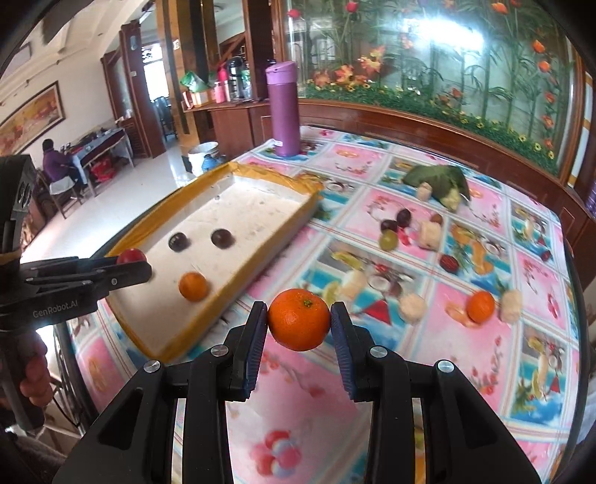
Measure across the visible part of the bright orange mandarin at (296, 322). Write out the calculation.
True size: about 3.1 cm
Edge pixels: (283, 346), (313, 293)
Size in pixels = sqrt((313 - 283)^2 + (346 - 293)^2) = 61 px
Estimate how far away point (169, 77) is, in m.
1.503
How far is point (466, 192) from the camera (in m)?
0.308
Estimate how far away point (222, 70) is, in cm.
141.4
